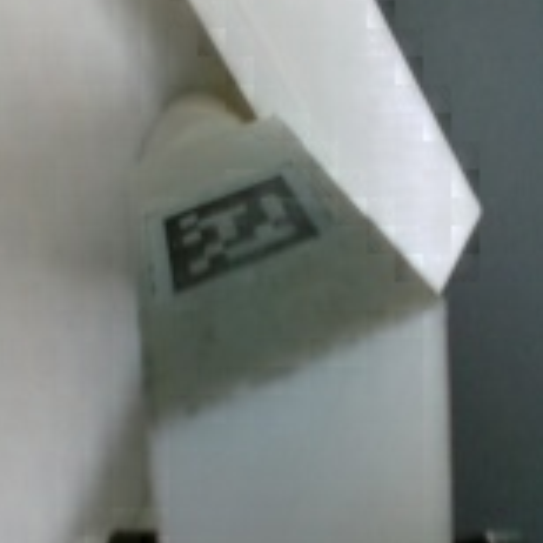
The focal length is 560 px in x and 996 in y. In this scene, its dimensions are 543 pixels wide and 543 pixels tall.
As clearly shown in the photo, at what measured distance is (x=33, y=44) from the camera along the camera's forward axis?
0.13m

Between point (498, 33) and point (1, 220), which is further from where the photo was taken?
point (498, 33)

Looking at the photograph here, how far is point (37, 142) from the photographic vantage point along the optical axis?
0.13m

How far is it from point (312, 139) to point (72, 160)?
2.33 inches

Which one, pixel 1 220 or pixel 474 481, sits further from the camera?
pixel 474 481

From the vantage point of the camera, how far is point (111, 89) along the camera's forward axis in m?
0.13

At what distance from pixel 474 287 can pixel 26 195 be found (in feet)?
0.41

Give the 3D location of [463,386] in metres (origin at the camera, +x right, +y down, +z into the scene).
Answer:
(0.058, 0.020, 0.171)

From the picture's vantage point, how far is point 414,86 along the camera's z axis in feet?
0.40

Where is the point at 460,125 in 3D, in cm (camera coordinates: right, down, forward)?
(5.3, -2.3, 15.7)

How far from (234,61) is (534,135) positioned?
0.317ft

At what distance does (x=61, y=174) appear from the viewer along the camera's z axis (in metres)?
0.13

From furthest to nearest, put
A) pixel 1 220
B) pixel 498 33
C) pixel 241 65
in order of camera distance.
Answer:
1. pixel 498 33
2. pixel 1 220
3. pixel 241 65

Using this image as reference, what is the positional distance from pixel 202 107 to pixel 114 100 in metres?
0.02

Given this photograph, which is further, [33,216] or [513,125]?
[513,125]

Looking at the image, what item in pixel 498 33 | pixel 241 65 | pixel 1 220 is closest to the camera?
pixel 241 65

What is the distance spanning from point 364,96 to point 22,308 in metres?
0.09

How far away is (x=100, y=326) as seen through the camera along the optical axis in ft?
0.47

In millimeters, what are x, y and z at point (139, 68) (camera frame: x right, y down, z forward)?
(-32, -28, 134)

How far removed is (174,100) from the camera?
13.7cm

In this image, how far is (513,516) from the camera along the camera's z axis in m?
0.18

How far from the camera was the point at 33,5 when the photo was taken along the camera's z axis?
0.417 ft
